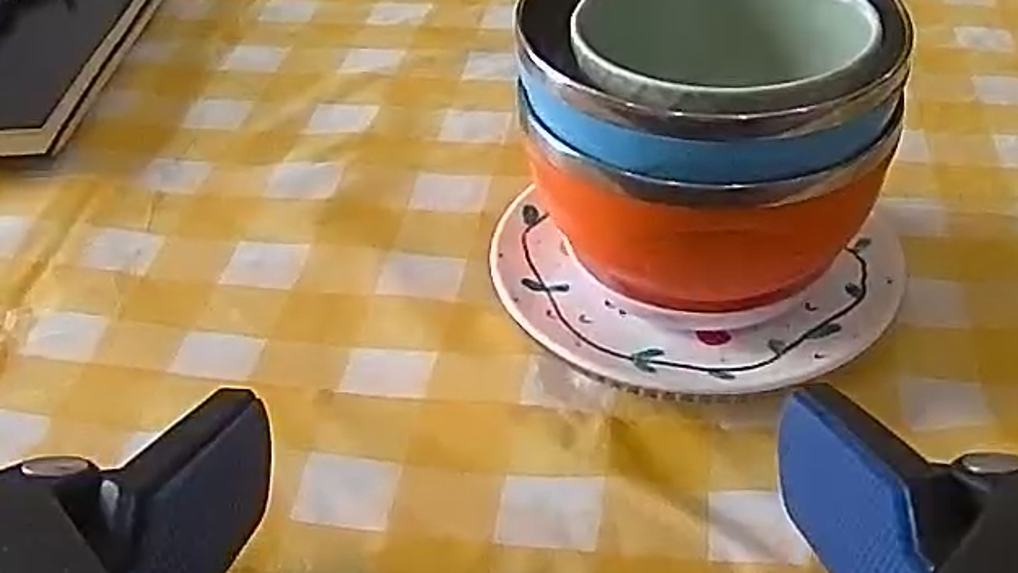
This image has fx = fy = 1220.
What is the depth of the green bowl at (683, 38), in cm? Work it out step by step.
Real size ≈ 9.3 cm
Edge pixels: (573, 36), (878, 36)
Apparent size = 878 − 573 = 305 px
Depth = focal length × real size / apparent size = 1220 × 9.3 / 305 = 37.2 cm
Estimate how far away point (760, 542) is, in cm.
31.7
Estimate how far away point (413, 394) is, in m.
0.373
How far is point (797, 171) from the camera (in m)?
0.324
